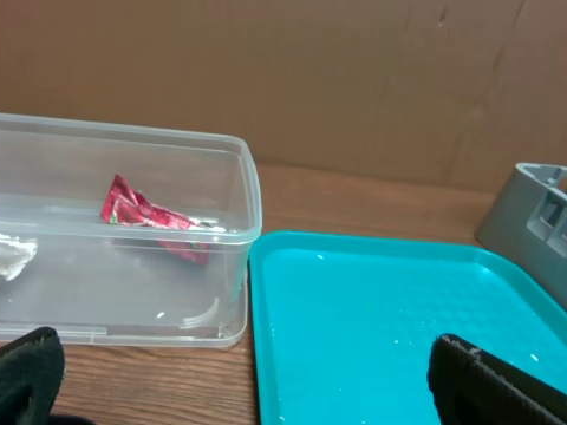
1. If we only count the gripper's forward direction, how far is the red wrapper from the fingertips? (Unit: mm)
282 mm
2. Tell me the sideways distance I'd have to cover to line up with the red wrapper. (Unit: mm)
123 mm to the left
